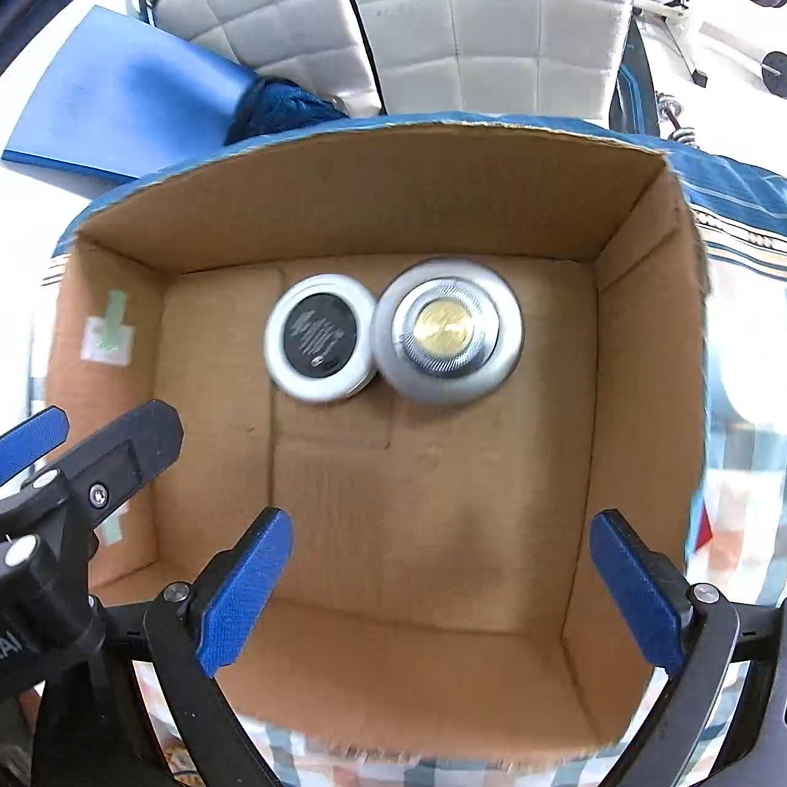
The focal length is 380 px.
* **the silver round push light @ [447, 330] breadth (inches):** 2.7
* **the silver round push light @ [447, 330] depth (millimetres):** 163
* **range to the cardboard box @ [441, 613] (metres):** 0.220
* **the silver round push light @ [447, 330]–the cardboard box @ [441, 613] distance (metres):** 0.176
